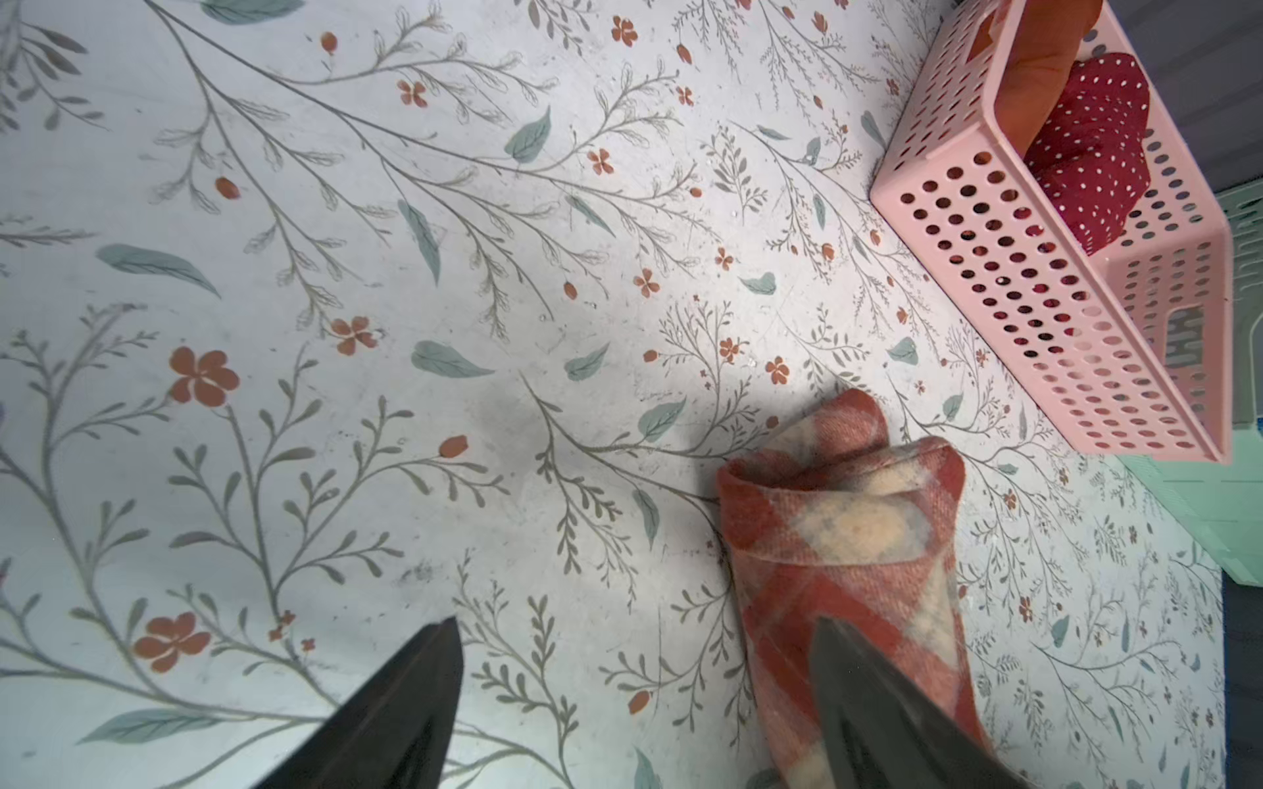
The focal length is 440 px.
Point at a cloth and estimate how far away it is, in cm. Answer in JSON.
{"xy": [835, 505], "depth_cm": 18.9}
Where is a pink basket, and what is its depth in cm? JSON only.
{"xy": [1076, 319], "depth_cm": 30.3}
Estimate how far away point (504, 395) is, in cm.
19.0
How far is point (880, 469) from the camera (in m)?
0.200
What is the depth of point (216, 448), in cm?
14.7
